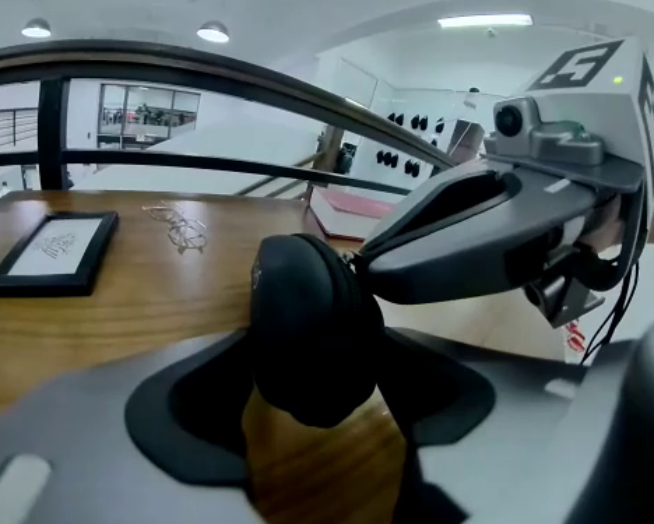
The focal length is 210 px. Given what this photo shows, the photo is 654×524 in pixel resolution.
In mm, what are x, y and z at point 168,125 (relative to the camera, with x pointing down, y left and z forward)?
(-2953, 3505, 3321)

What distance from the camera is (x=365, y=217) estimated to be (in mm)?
368

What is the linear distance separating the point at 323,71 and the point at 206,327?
3333 mm

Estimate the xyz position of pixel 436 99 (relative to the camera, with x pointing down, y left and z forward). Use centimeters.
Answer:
(-248.5, -179.7, 256.7)

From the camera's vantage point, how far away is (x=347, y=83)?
2643 millimetres

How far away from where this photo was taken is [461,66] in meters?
2.02

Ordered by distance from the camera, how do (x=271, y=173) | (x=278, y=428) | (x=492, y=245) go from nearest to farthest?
1. (x=492, y=245)
2. (x=278, y=428)
3. (x=271, y=173)

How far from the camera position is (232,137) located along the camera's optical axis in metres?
1.73

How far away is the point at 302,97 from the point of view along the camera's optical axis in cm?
40.6

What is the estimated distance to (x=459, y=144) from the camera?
0.99 meters

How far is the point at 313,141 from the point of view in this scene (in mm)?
2206

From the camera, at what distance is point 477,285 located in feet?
0.25

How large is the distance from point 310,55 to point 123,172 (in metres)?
2.78

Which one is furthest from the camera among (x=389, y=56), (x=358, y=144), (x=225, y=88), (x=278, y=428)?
(x=358, y=144)

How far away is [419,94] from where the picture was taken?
273.6 cm

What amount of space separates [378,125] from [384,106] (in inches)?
144.77

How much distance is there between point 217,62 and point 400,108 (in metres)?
3.96

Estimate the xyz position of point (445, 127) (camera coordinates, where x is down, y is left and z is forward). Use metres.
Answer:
(-1.976, -1.845, 2.616)

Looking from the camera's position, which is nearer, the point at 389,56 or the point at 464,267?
the point at 464,267

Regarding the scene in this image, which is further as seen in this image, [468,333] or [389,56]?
[389,56]

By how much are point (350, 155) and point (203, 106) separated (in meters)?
3.24

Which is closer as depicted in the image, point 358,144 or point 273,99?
point 273,99

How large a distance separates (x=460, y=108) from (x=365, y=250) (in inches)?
145.98
